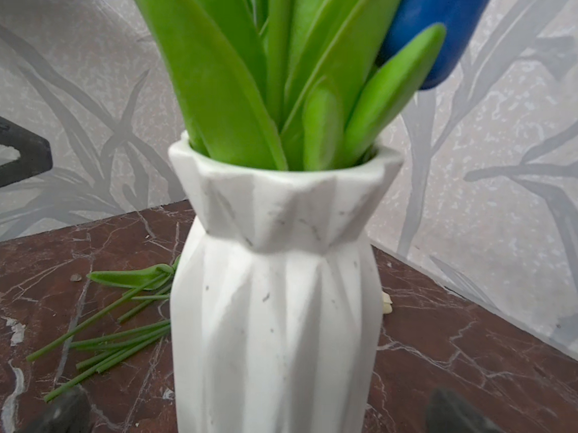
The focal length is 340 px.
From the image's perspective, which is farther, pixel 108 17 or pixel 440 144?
pixel 108 17

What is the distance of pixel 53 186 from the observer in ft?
1.875

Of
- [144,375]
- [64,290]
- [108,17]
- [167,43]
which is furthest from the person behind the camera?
[108,17]

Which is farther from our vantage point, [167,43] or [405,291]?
[405,291]

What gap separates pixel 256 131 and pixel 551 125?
435 millimetres

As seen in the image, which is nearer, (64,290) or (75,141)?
(64,290)

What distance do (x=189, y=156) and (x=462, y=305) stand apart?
0.444 metres

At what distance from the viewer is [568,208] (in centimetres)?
40.3

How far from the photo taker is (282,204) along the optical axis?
0.080 metres

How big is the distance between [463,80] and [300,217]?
1.495 ft

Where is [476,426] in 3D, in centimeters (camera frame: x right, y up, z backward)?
(4.0, -4.3, -8.1)

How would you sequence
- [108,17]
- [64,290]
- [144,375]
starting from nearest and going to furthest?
[144,375]
[64,290]
[108,17]

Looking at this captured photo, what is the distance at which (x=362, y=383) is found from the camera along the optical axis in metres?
0.100

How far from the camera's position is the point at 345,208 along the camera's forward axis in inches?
3.32

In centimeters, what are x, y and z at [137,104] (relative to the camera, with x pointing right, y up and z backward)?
(-28.8, 19.8, -61.5)

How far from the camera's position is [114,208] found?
65.3cm

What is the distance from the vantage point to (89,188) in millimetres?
611

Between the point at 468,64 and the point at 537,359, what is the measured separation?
318mm

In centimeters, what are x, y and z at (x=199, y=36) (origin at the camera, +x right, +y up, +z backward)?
(-1.8, 3.4, -6.7)

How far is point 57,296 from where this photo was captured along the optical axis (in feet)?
1.285

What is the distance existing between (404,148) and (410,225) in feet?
0.368

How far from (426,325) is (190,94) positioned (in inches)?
15.85

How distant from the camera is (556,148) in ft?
1.307
